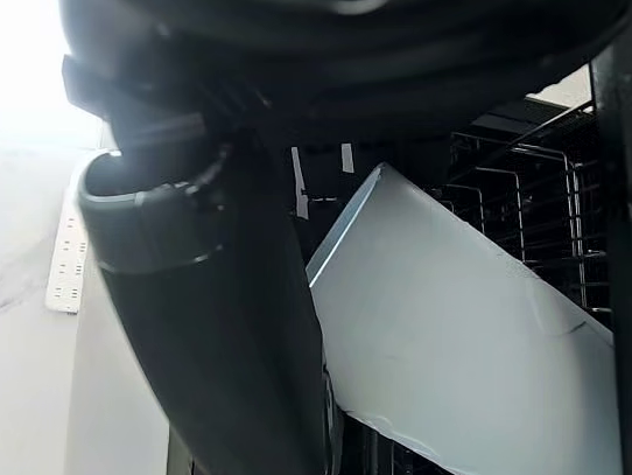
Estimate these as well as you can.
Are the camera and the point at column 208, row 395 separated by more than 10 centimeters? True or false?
False
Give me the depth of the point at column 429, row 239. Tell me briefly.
About 9.3 centimeters from the camera.
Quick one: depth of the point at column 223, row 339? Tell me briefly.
That's 6.1 centimeters.
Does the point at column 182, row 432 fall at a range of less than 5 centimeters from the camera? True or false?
False
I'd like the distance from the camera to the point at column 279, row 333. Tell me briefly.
Close to 6.7 centimeters.
